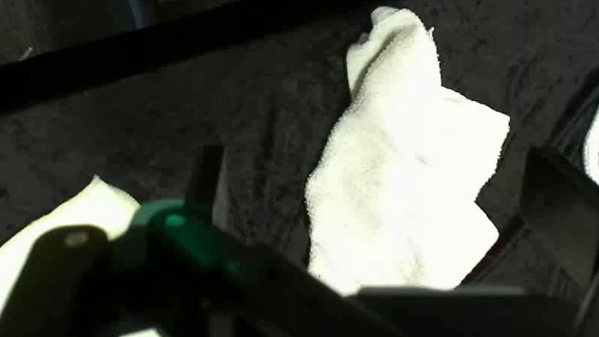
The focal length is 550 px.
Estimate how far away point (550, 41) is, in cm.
52.1
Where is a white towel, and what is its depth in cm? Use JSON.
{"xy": [405, 168], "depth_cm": 47.1}
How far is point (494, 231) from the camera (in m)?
0.523
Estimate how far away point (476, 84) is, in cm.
51.4
